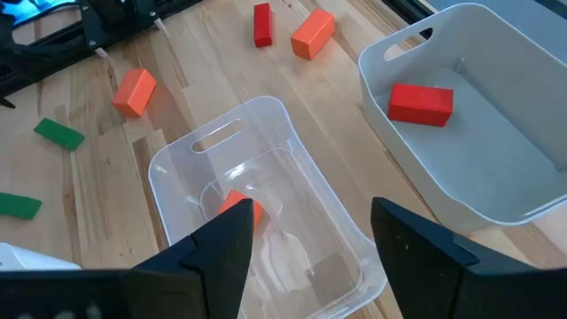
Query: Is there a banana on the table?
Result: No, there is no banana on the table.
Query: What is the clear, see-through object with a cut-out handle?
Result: A plastic bin
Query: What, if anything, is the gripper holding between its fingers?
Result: Nothing
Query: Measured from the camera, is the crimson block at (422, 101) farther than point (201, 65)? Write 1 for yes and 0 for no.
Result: 0
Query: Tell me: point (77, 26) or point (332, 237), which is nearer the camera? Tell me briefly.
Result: Point (332, 237), by the look of it.
